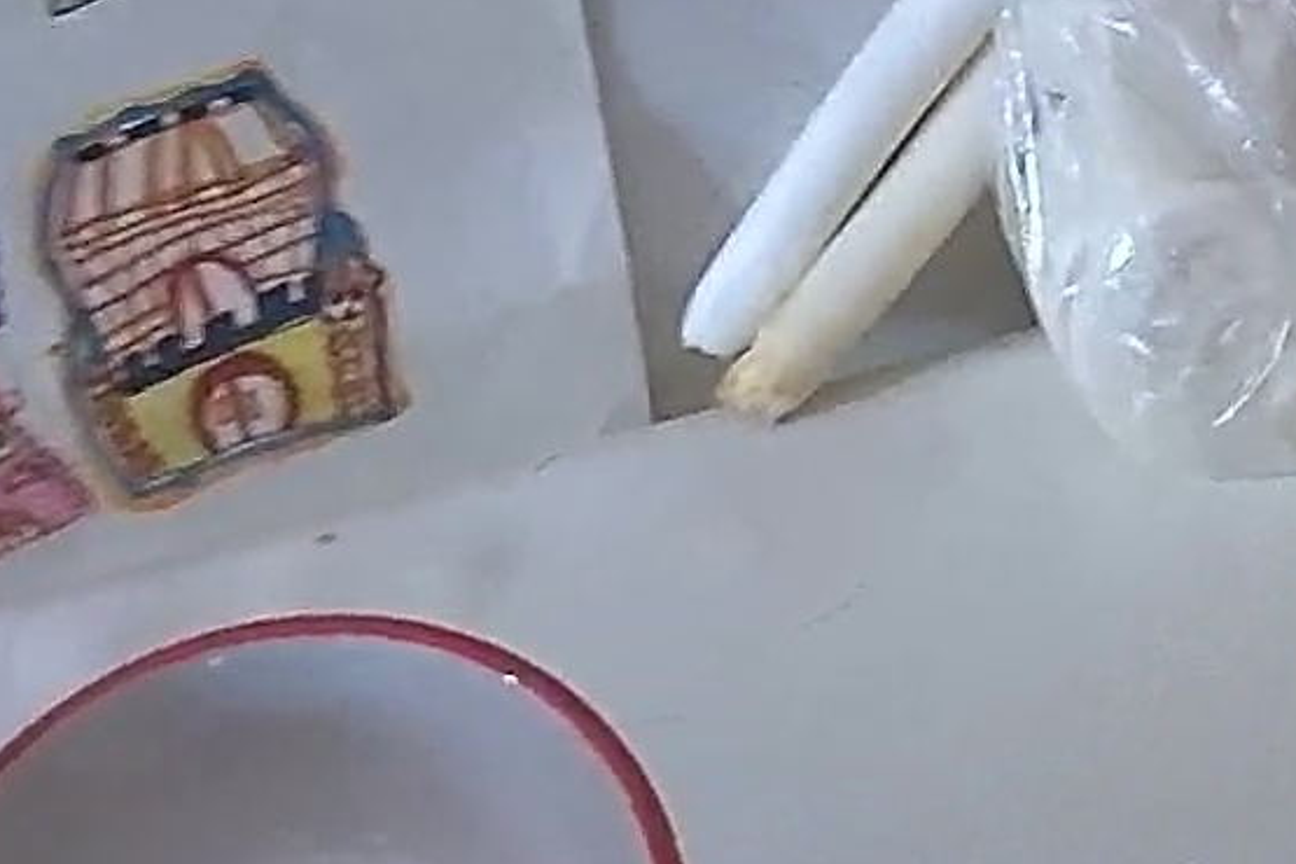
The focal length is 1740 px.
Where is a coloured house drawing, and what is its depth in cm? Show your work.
Position in the image: (230, 321)
Opposite edges: (68, 332), (355, 226)
Span in pixels = sqrt((355 - 68)**2 + (332 - 226)**2) = 306 px
Real span ~ 7.3 cm
Distance from the camera = focal length * real span / span in pixels = 1740 * 7.3 / 306 = 41.5 cm
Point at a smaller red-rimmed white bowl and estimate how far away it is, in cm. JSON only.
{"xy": [283, 848], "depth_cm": 18.2}
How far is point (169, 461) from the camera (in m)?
0.416
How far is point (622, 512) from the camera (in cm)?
40.0
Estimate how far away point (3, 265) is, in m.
0.383
